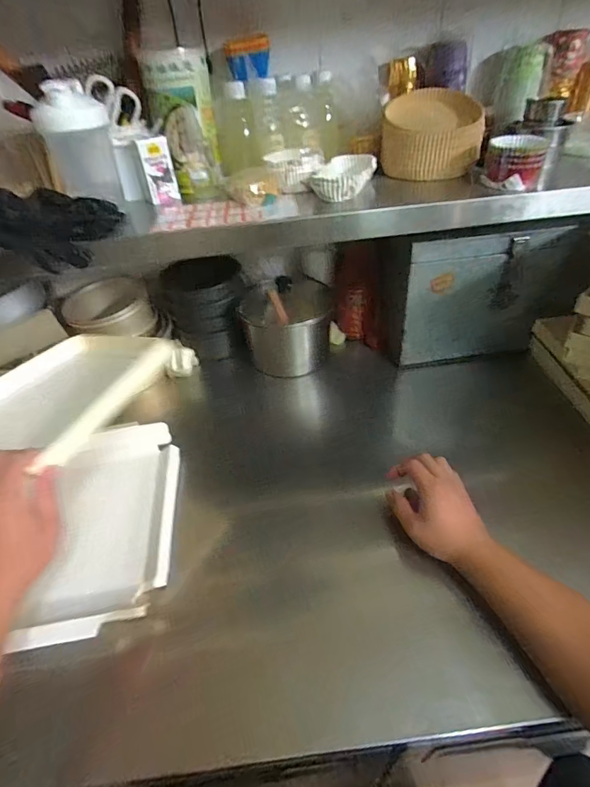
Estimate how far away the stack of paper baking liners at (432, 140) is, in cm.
64.4
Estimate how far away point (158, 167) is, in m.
0.631
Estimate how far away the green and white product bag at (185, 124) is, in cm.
63.8
